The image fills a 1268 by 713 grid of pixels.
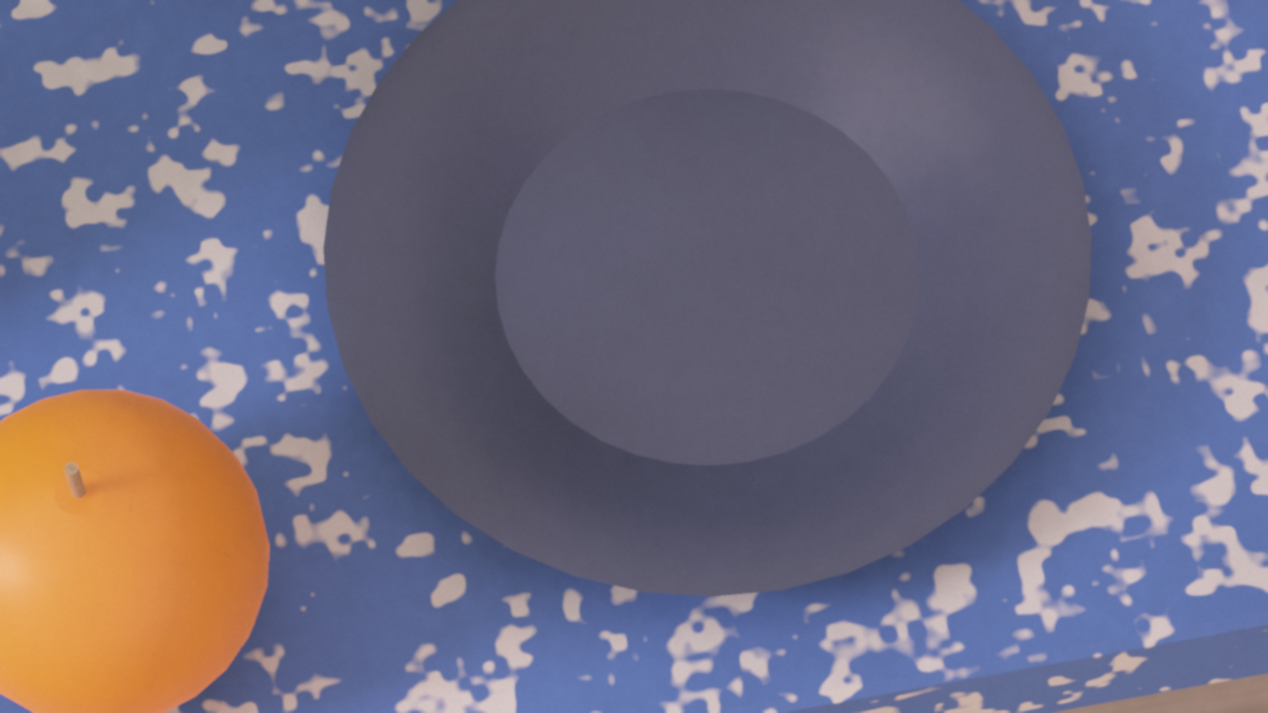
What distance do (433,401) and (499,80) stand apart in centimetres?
7.4

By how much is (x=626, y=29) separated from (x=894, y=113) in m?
0.057

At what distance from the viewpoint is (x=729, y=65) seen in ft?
2.838

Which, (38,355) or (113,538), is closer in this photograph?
(113,538)

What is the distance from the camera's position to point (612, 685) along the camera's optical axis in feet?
2.663

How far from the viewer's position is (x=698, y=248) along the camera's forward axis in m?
0.849

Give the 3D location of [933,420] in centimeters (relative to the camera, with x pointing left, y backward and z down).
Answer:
(-5.8, -82.3, 1.2)

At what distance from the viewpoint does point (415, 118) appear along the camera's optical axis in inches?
33.54

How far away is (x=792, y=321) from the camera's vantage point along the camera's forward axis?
84.1 cm

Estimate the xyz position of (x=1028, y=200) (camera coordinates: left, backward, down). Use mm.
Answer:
(-78, -841, -31)

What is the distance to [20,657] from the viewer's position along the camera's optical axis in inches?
30.34

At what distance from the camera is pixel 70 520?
2.514 feet

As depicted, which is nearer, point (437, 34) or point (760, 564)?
point (760, 564)

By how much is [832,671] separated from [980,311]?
0.078m

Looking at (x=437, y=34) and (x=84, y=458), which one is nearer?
(x=84, y=458)

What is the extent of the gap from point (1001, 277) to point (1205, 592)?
0.242ft

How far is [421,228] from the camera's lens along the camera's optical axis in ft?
2.769
